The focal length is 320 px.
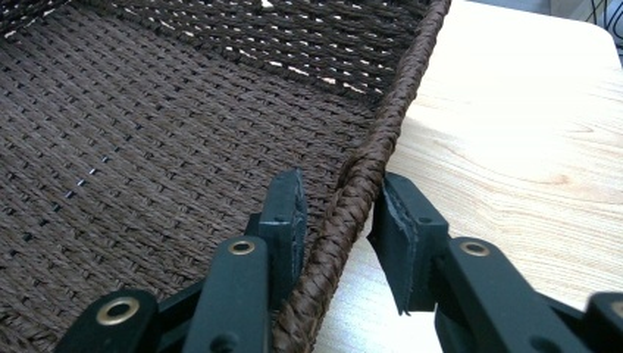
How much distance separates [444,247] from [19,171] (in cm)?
26.9

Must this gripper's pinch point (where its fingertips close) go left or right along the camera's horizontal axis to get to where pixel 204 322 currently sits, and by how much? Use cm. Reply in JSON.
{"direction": "left", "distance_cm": 2.7}

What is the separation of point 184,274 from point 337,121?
148 mm

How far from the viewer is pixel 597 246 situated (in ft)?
0.68

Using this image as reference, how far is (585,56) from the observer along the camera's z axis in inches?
12.50

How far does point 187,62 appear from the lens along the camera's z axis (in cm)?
28.7

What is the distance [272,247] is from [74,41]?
1.132ft

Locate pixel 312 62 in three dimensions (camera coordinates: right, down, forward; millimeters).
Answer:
(1, -92, 259)

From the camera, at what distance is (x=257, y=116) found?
0.25 meters

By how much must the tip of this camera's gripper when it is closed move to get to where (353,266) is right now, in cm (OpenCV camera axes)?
(1.7, 5.0, 8.5)

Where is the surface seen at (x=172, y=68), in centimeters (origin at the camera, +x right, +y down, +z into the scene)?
(-12.2, -9.5, 28.2)

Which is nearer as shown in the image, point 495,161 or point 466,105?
point 495,161

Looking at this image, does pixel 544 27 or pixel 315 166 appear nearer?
pixel 315 166

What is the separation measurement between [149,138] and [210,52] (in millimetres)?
109

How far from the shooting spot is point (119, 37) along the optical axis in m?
0.31

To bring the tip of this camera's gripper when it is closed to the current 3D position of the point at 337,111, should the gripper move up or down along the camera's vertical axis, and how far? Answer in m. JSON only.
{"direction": "up", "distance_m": 0.057}

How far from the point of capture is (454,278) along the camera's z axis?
66mm

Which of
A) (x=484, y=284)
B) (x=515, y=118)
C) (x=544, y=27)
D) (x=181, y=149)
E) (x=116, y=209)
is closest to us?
(x=484, y=284)

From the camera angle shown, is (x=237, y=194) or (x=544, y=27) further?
(x=544, y=27)

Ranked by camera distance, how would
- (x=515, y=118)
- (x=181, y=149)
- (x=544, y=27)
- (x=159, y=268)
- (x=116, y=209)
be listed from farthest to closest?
(x=544, y=27) → (x=515, y=118) → (x=181, y=149) → (x=116, y=209) → (x=159, y=268)

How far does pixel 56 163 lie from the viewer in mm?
221

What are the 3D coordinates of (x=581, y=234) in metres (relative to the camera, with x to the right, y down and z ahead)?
(0.180, 0.039, 0.211)

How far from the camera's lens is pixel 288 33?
25.0 centimetres

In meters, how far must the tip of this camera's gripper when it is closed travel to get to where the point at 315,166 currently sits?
0.11

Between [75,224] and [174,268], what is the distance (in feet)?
0.24

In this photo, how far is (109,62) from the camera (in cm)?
28.7

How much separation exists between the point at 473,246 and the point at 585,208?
0.709 feet
